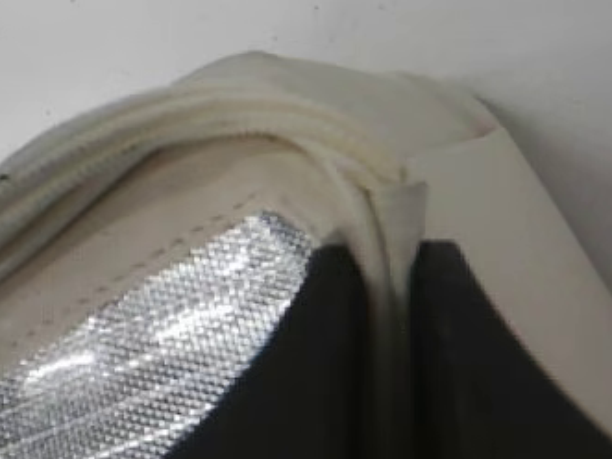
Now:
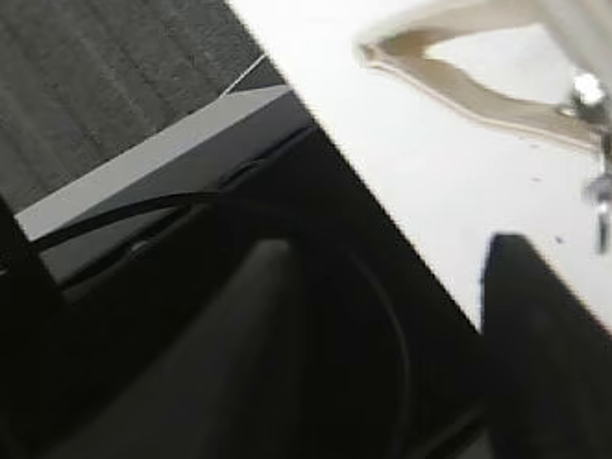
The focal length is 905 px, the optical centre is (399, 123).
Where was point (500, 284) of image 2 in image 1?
on the gripper
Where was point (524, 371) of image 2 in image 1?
on the gripper
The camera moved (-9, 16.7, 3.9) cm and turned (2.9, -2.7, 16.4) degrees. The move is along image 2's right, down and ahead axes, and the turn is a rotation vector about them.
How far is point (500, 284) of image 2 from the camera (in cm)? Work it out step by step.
Same point in image 1: it moves with the camera, so can't triangulate
Depth ≈ 10.4 cm
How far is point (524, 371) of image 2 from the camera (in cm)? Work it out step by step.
Same point in image 1: it moves with the camera, so can't triangulate
Depth ≈ 9.3 cm
